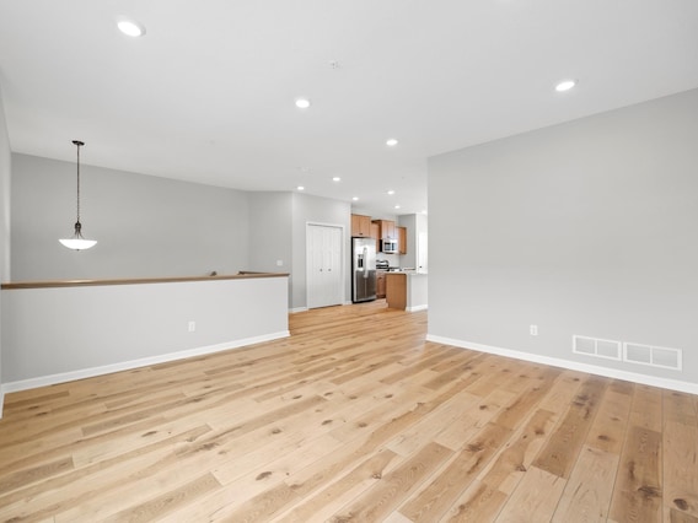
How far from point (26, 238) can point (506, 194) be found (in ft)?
22.5

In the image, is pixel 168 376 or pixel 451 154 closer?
pixel 168 376

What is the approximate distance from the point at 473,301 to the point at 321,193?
4383mm

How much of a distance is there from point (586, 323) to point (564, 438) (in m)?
1.78

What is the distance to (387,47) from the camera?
2310 mm

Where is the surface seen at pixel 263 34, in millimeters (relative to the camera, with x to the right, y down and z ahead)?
(-598, -1572, 2152)

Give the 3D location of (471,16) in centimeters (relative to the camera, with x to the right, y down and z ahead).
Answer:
(77, -156, 205)

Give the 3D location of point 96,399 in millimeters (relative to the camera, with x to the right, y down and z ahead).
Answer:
(-2263, 1238, 2691)

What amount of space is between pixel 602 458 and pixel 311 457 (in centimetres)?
183

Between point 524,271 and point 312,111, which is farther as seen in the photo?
point 524,271

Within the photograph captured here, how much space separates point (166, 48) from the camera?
2.24 metres

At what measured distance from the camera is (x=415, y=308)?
25.1ft

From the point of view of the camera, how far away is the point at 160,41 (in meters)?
2.17

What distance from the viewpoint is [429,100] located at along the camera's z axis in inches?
121

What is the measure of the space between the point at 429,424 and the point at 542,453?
0.71m

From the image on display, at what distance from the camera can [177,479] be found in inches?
68.3

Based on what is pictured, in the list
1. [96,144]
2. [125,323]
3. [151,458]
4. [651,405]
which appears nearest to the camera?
[151,458]

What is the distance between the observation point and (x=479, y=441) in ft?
7.22

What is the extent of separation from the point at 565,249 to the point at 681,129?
1.41 metres

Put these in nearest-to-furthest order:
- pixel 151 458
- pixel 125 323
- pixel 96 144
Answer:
pixel 151 458, pixel 125 323, pixel 96 144

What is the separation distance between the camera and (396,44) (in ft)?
7.51

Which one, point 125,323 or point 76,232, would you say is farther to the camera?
point 76,232

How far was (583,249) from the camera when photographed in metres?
3.57
